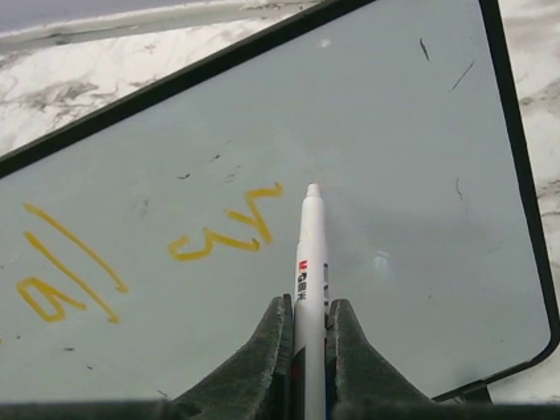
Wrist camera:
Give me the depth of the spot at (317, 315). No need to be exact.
approx. 133 mm
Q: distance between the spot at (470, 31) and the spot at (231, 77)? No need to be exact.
approx. 79 mm
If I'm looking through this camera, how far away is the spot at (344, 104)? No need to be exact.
approx. 176 mm
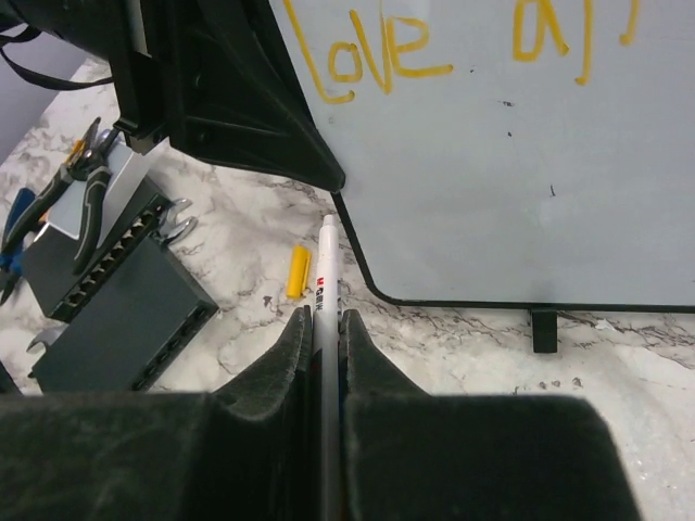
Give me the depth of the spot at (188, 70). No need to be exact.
approx. 179 mm
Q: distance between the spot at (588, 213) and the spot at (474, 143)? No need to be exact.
approx. 63 mm
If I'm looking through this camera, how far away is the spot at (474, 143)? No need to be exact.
approx. 186 mm
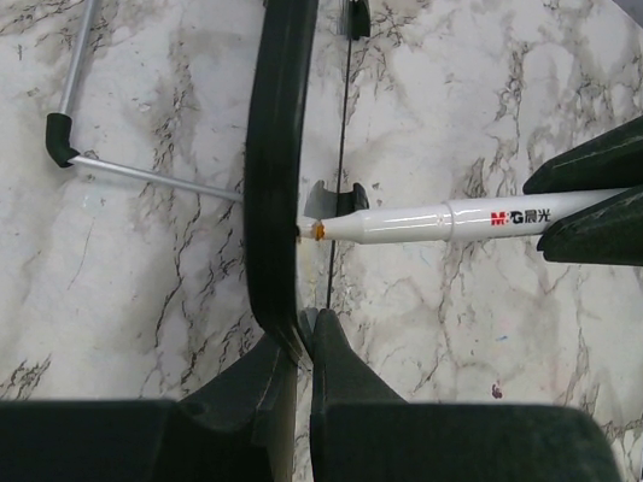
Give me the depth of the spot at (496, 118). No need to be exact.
approx. 374 mm
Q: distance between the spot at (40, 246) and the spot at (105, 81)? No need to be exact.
approx. 97 mm
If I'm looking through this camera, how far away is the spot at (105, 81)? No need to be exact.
approx. 259 mm
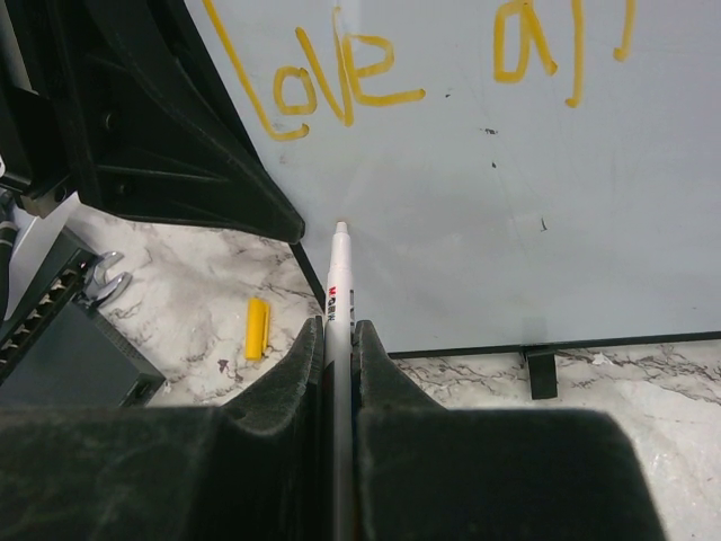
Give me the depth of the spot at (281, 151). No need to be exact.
approx. 168 mm
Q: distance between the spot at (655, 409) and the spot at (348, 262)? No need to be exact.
approx. 179 mm
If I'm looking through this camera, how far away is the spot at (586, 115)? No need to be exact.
approx. 142 mm
